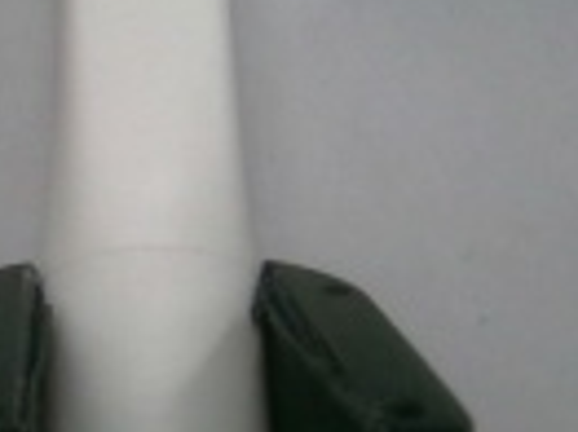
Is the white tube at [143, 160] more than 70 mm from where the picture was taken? yep
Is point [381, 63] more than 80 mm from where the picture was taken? yep
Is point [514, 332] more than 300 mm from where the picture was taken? nope
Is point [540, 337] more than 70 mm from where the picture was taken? yep
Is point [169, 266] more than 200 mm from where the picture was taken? nope
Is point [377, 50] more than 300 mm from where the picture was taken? nope
